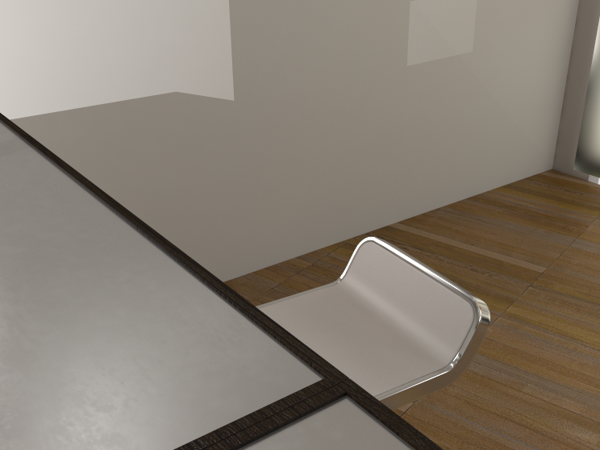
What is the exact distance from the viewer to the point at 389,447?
24.7 inches

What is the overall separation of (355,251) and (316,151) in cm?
162

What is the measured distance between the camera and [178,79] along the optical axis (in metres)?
2.70

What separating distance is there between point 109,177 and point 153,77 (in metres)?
0.40

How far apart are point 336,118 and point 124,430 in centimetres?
271

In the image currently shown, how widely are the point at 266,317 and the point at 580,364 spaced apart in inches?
84.3

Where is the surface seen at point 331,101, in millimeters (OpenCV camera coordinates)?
(139, -553, 3192)

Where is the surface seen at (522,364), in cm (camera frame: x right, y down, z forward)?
(81, 51, 262)

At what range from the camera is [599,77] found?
4049mm

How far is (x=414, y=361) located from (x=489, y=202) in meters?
2.75

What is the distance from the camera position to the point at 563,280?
3196mm

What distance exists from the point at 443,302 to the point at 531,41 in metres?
2.90

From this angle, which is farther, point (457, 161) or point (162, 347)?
point (457, 161)

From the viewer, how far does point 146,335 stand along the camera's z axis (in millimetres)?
785

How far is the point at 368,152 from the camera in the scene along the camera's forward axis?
11.3ft

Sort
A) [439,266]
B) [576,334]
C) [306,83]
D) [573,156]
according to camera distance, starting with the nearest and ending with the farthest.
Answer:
[576,334] < [306,83] < [439,266] < [573,156]

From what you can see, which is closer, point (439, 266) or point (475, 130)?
point (439, 266)

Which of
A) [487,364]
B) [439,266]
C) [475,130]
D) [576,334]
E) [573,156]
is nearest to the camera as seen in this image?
[487,364]

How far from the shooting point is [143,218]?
9.24 feet

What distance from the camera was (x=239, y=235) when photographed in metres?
3.14

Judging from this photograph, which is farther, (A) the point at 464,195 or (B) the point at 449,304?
(A) the point at 464,195

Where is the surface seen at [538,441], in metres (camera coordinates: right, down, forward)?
(0.75, 0.68, 2.26)

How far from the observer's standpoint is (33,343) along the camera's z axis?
77 centimetres
